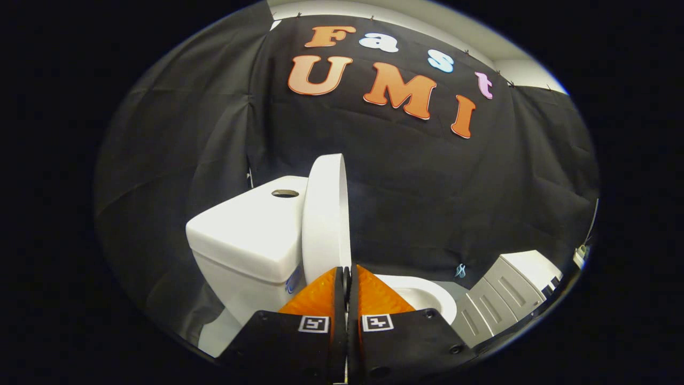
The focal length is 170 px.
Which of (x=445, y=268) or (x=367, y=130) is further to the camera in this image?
(x=445, y=268)

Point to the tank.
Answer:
(243,235)

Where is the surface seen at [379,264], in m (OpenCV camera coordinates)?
(0.270, 0.667, 1.320)

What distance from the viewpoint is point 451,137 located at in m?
0.905

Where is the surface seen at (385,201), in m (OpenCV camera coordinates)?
(0.246, 0.042, 1.098)

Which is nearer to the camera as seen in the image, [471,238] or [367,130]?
[367,130]

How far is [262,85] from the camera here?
809mm

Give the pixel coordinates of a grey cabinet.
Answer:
(507, 294)

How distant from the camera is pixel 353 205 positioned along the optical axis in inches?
44.22

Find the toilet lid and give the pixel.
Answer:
(324, 214)

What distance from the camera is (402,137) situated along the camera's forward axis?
932mm

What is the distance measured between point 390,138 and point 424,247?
971 mm

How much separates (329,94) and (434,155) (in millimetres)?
772

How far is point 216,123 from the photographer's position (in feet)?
2.247

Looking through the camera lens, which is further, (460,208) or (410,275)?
(410,275)

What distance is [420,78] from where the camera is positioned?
751 millimetres

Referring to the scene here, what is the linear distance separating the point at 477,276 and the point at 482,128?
5.233ft

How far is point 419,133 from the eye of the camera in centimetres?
91.4

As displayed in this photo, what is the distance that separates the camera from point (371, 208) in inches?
44.24

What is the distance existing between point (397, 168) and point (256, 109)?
1.018 meters
